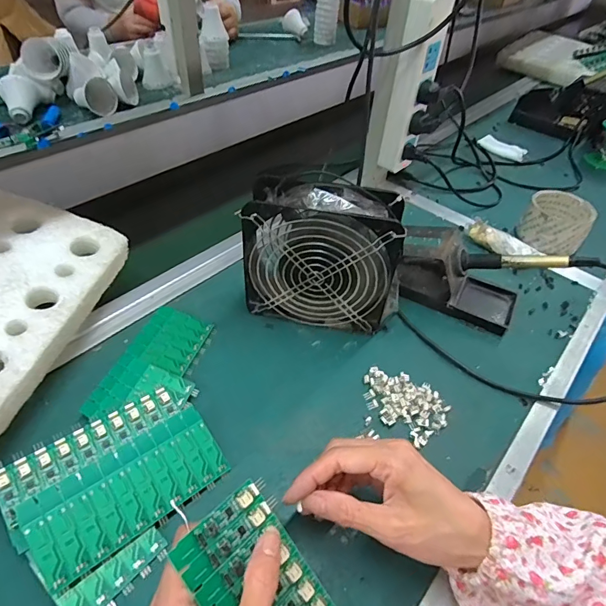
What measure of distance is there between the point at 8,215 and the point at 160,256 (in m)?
0.165

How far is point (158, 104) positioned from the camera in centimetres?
87.0

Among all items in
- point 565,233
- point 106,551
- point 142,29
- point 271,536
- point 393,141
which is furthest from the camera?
point 142,29

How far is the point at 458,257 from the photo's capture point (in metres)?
0.463

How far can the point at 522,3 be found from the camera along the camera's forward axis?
1993mm

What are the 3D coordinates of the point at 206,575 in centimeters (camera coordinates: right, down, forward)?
(-5.7, 16.1, 24.4)

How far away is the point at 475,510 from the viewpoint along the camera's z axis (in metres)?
0.274

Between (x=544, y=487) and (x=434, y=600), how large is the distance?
3.358 feet

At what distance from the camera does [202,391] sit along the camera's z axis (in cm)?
40.0

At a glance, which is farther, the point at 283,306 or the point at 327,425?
the point at 283,306

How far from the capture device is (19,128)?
0.740 m

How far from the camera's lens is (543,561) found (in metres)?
0.258

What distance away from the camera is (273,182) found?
405 millimetres

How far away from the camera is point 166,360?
41.1 centimetres

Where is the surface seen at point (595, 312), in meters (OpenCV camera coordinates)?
(0.362, 0.011, 0.511)

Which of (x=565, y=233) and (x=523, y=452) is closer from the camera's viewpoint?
(x=523, y=452)

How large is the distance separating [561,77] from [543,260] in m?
1.014

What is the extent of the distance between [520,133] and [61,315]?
3.037ft

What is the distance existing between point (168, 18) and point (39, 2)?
174.0 centimetres

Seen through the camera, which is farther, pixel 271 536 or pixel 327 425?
pixel 327 425

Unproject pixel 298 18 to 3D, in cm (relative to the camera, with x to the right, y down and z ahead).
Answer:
(-1.4, -89.5, 130.0)

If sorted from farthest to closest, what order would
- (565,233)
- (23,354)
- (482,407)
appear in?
(565,233) > (482,407) > (23,354)

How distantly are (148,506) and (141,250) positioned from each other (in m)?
0.321
